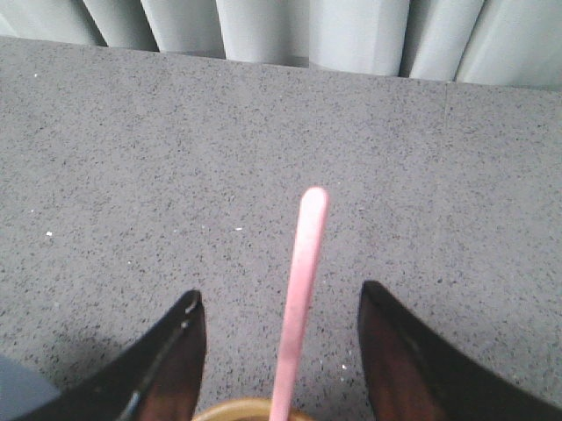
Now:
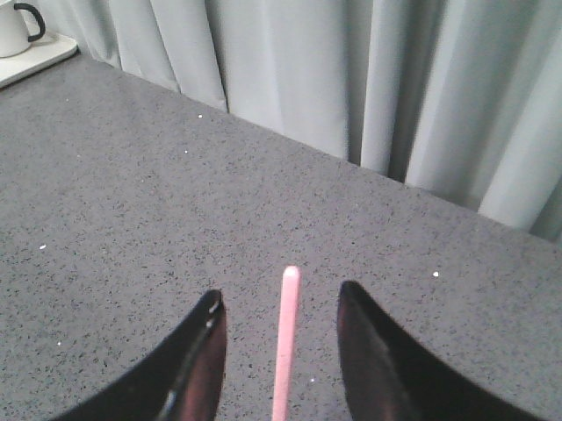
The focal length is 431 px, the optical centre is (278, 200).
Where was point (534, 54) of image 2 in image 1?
out of view
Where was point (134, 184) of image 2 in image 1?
out of view
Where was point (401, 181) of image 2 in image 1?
[154, 50]
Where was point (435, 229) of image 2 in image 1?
[180, 87]
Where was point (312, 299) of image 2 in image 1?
[59, 191]
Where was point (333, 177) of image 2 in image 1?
[75, 66]
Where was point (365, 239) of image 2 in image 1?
[111, 117]
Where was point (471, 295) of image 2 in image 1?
[211, 137]
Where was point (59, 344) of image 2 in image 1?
out of view
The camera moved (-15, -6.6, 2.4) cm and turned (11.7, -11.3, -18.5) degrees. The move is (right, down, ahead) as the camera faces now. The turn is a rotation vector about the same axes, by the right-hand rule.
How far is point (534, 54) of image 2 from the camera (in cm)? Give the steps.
Match in image 1: out of view, so can't triangulate
Estimated depth ≈ 38.5 cm
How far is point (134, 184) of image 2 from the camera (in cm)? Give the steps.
Match in image 1: out of view, so can't triangulate
Estimated depth ≈ 52.1 cm
